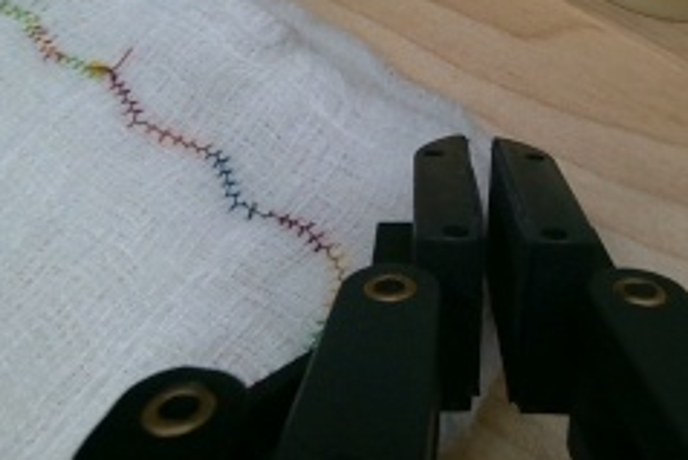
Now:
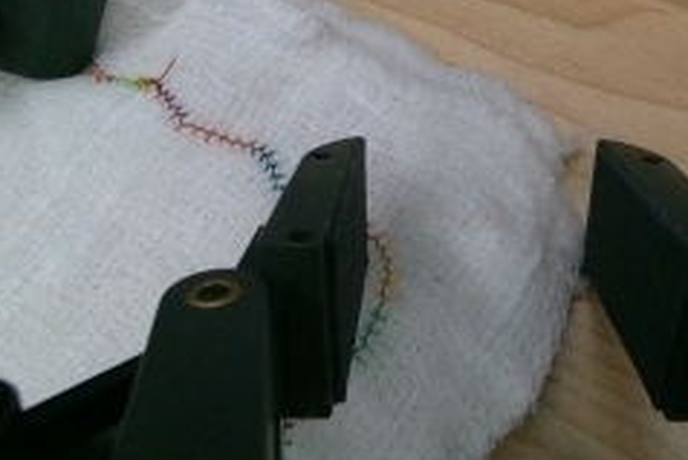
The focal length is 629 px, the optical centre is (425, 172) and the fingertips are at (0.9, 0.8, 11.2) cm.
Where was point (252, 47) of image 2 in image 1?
[214, 46]
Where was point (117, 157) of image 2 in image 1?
[63, 149]
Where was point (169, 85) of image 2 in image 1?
[124, 76]
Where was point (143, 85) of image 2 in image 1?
[96, 72]
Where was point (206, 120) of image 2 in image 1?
[161, 119]
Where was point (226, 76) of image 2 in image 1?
[185, 74]
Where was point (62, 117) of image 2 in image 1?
[6, 98]
